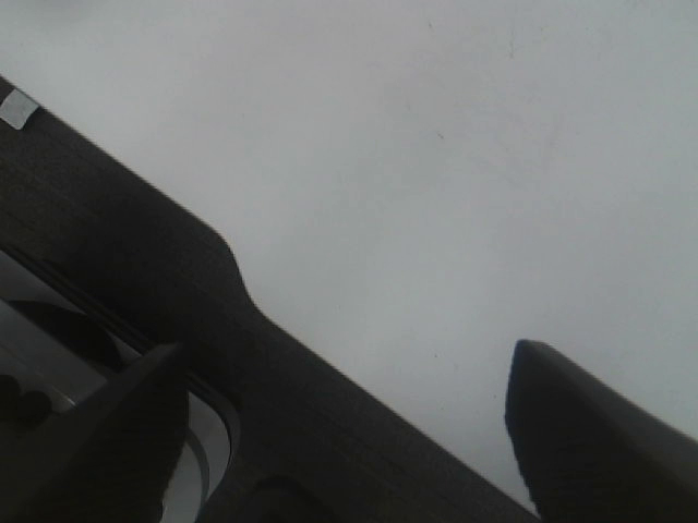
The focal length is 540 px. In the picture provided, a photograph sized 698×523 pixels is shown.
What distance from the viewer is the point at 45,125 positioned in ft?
3.648

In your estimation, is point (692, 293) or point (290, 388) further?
point (290, 388)

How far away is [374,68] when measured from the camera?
354mm

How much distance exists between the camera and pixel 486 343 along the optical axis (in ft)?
1.052

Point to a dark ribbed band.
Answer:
(142, 263)

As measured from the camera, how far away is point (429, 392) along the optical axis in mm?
313

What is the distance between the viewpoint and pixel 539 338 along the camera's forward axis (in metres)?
0.323

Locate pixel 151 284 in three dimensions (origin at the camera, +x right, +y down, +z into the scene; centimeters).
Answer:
(-38.5, 8.9, 106.9)

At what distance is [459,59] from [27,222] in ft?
3.353

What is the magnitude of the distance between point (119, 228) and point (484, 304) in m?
0.930

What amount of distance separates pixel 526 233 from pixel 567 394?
0.835 feet

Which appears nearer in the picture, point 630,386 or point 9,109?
point 630,386

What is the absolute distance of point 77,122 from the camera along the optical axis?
340mm

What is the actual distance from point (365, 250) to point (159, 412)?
23.3cm

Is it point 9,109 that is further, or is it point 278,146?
point 9,109

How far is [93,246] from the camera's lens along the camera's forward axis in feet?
3.544

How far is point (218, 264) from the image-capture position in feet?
3.531

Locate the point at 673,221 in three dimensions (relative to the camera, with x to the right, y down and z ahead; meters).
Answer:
(0.205, -0.011, 0.346)
